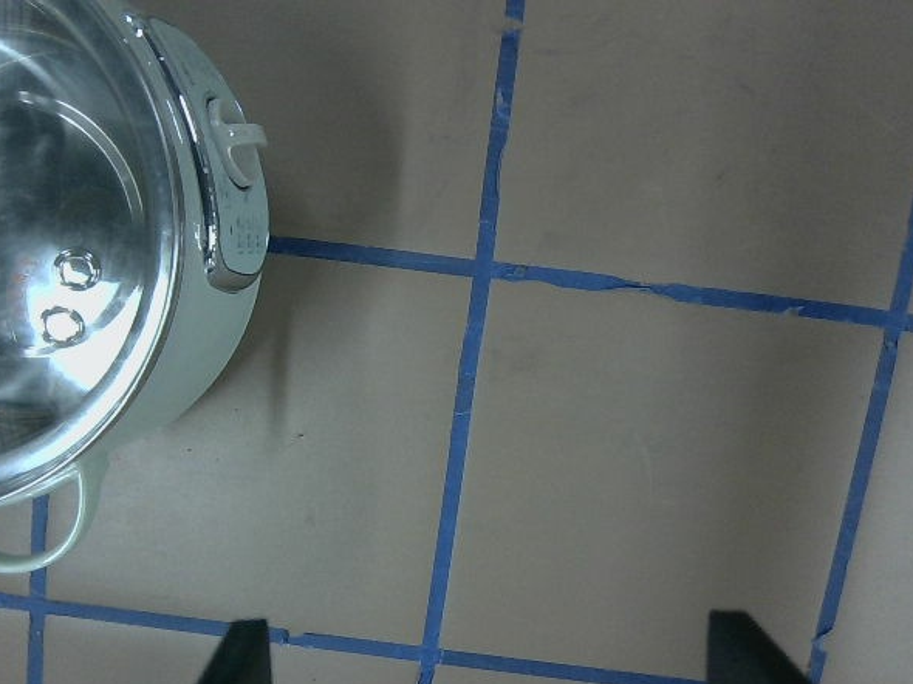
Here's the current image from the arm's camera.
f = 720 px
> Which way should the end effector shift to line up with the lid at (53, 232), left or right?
left
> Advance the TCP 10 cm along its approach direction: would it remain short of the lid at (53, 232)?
yes
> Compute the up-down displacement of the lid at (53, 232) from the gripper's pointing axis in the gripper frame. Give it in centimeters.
11.0 cm up
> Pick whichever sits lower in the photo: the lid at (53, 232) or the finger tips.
the finger tips
